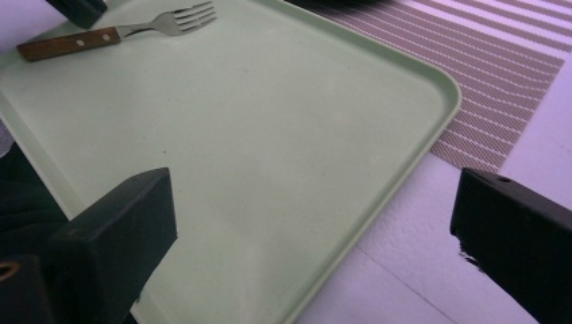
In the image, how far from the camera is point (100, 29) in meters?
0.33

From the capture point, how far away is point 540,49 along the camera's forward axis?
255 millimetres

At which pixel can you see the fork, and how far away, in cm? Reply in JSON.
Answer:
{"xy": [115, 35], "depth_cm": 30.5}

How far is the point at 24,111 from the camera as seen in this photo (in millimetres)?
265

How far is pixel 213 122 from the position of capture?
238mm

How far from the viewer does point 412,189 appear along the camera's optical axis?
0.20 m

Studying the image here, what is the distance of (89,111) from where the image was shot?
25.8cm

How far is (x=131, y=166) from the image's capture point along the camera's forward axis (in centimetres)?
22.1

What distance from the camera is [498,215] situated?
0.257 ft

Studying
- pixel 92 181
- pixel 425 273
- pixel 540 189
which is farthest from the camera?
pixel 92 181

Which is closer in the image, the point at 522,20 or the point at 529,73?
the point at 529,73

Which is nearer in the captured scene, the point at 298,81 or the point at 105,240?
the point at 105,240

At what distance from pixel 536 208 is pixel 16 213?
27.7 cm

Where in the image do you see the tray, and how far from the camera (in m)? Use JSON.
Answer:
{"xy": [270, 168], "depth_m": 0.210}

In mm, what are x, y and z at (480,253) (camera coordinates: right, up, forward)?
(57, -26, 85)

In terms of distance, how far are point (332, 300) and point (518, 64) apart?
0.25m

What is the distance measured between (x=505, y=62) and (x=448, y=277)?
0.20 m

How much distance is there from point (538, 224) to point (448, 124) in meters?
0.17

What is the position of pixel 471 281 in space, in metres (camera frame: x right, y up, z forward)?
(0.105, -0.067, 0.163)
